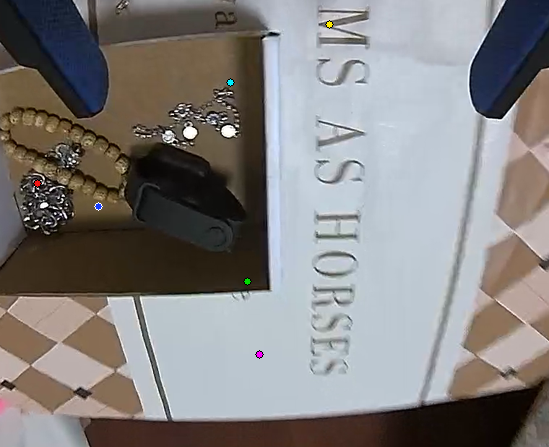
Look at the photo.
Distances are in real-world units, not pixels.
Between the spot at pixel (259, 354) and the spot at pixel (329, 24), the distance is 9.2 inches.
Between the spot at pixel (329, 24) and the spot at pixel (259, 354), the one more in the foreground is the spot at pixel (329, 24).
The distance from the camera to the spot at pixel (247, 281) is 8.6 inches.
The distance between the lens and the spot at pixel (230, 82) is 9.2 inches.
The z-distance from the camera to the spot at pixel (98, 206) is 10.5 inches.
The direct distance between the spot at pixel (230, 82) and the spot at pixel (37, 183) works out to 5.4 inches.
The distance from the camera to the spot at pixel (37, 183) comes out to 9.9 inches.
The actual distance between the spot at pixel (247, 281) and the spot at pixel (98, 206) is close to 4.5 inches.
